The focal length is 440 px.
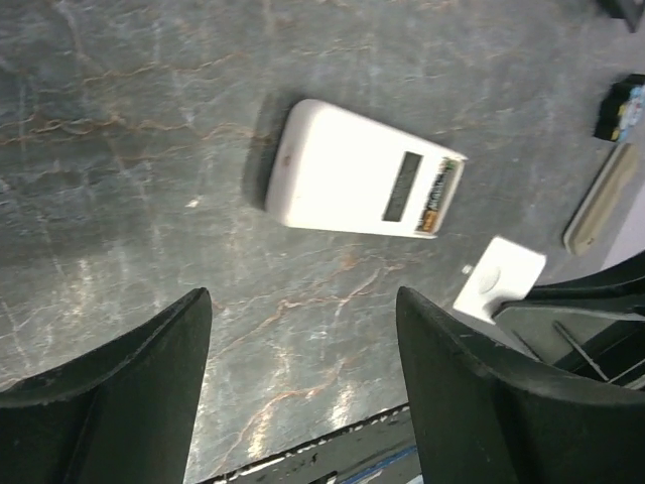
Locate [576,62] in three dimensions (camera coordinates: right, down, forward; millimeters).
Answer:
(201, -142, 349)

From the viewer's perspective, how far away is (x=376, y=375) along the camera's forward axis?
32.8cm

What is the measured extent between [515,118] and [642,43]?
228mm

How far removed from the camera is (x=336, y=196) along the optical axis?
194mm

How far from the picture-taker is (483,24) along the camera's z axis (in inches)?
9.78

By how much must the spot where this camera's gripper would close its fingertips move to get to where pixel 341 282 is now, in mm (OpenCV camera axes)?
(17, 5, 105)

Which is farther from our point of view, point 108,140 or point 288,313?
point 288,313

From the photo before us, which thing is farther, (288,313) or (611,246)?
(611,246)

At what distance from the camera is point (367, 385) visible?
12.79 inches

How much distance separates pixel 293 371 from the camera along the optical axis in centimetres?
25.6

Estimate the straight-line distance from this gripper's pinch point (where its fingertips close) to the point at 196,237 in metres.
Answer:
0.06

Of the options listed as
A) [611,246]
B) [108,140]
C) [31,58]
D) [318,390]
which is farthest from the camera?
[611,246]

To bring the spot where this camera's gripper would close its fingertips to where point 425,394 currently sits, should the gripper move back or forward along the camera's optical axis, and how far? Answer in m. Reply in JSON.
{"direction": "back", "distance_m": 0.037}

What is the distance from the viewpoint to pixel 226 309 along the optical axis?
7.96 inches

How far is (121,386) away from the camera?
0.08m

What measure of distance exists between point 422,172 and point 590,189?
14.21 inches

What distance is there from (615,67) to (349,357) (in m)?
0.36

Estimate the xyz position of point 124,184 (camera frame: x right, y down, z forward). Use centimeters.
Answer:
(-6.9, -2.0, 14.8)

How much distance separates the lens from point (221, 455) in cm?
24.2

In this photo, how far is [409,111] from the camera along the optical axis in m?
0.23

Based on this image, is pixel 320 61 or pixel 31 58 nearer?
pixel 31 58

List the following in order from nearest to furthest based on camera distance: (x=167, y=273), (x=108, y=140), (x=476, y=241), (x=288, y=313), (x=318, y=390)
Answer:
(x=108, y=140) → (x=167, y=273) → (x=288, y=313) → (x=318, y=390) → (x=476, y=241)

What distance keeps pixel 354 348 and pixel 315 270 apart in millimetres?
84

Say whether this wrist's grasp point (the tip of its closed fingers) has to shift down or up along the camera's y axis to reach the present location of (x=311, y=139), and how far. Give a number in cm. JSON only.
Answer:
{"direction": "up", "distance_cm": 6.0}

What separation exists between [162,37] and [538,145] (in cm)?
32.1

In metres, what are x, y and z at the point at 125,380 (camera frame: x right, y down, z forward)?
(-0.036, 0.025, 0.078)

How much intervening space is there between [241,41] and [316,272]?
122mm
